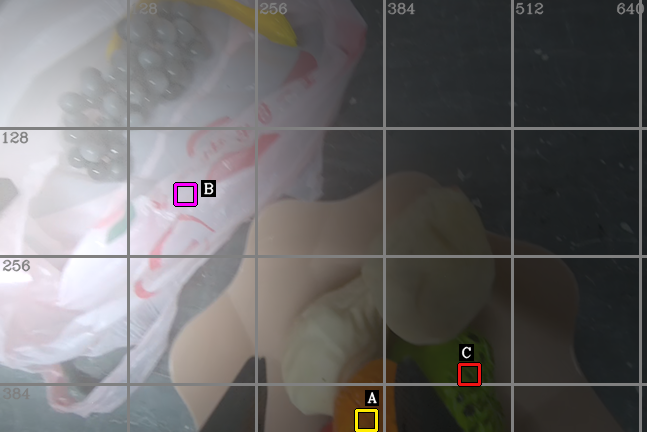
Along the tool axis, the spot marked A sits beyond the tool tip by 3.0 cm.
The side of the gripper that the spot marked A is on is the right.
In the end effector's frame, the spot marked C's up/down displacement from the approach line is 7.9 cm down.
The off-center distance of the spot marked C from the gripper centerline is 7.6 cm right.
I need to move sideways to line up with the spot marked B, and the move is 9.0 cm left.
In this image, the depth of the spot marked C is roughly 17.9 cm.
